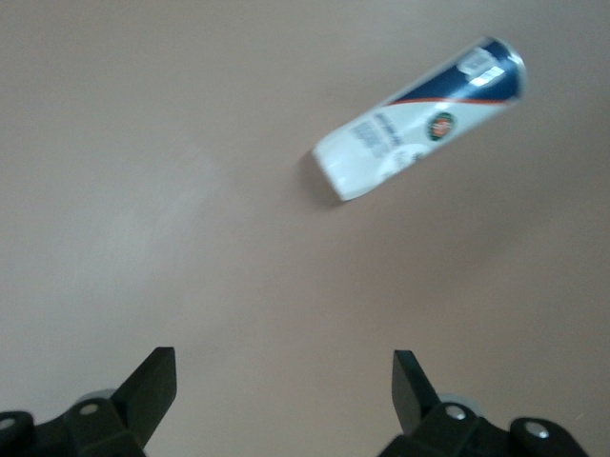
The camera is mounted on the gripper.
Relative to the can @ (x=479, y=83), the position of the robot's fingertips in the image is lower.
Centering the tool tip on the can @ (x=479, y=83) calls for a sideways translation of 6.9 in right.
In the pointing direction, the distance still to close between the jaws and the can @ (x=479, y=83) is 8.1 in.
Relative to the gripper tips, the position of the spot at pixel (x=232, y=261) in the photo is higher.
